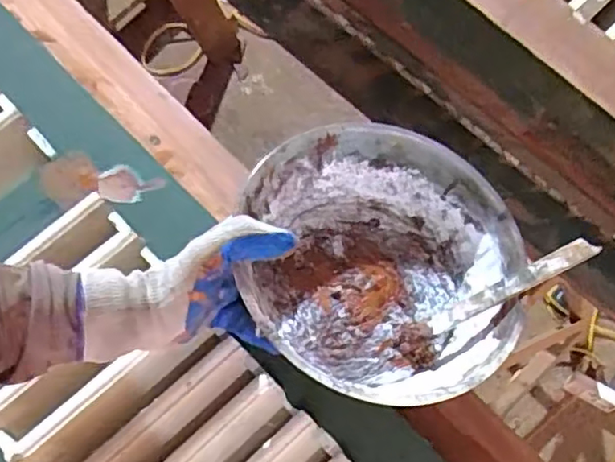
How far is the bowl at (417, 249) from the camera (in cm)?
46.6
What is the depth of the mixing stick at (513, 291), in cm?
45.6
